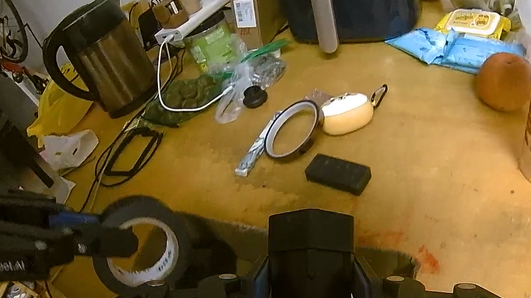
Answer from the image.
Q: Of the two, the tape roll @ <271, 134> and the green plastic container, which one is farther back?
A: the green plastic container
